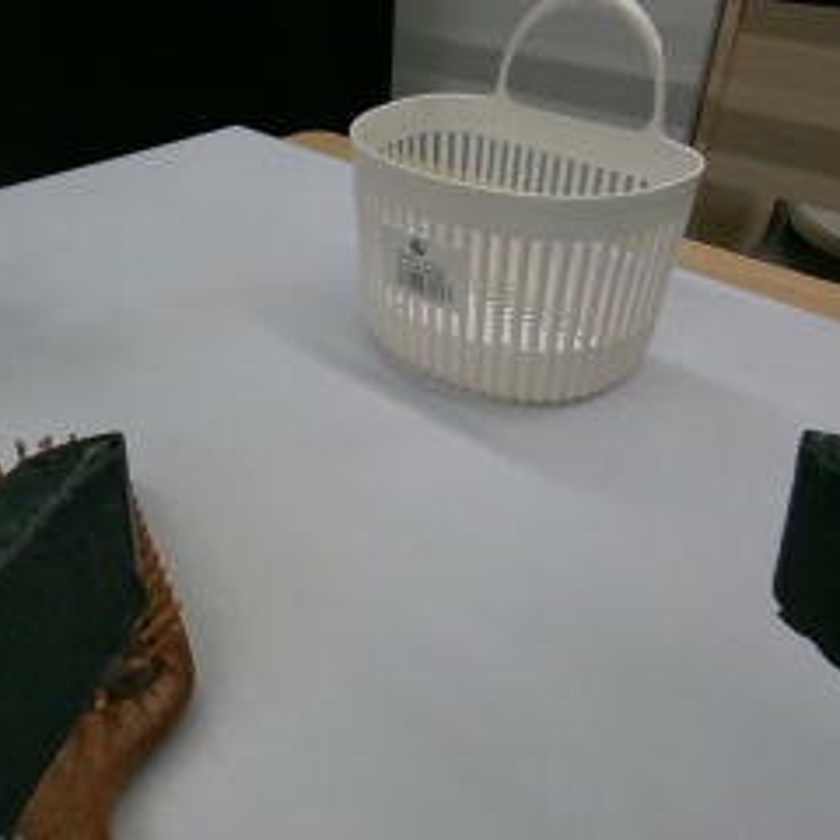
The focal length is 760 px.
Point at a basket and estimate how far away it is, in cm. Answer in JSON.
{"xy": [526, 201], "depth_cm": 28.6}
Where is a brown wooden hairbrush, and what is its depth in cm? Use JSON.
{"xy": [145, 691], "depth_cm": 21.3}
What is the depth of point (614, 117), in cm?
149.0
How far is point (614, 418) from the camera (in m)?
0.34
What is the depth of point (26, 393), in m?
0.35
